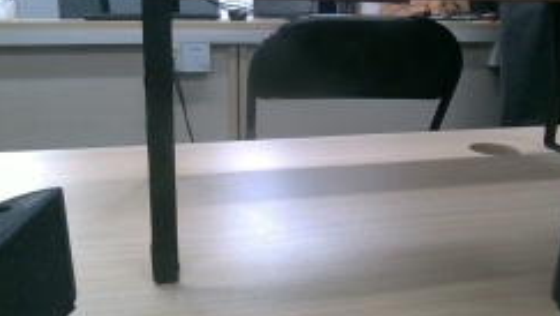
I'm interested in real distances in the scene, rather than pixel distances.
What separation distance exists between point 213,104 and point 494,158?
3.788 feet

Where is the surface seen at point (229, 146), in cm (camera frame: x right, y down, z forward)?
(-5.7, -1.2, 55.8)

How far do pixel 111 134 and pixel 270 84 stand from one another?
27.37 inches

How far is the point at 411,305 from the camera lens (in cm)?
26.3

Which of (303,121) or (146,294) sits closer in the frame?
(146,294)

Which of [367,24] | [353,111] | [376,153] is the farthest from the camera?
[353,111]

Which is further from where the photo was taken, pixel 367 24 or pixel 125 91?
pixel 125 91

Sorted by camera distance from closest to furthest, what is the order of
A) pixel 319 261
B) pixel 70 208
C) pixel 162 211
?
pixel 162 211 → pixel 319 261 → pixel 70 208

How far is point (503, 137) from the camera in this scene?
2.035 ft

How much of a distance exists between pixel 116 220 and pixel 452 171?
314 millimetres

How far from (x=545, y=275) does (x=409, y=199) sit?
0.432 feet

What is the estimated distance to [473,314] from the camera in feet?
0.842

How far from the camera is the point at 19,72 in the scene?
1393mm

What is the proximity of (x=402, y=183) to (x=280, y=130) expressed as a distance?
116.9 centimetres

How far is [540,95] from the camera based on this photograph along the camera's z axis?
1.485 meters

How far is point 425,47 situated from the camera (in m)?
1.041

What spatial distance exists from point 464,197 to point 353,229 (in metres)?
0.121

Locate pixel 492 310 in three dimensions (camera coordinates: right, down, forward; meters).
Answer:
(0.110, 0.079, 0.262)

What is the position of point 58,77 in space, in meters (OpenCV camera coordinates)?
(-0.638, -0.232, 1.425)

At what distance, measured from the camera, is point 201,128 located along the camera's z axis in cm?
160.3

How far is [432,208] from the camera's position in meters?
0.396

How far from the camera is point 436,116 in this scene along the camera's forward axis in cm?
120.6

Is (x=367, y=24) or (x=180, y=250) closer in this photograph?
(x=180, y=250)
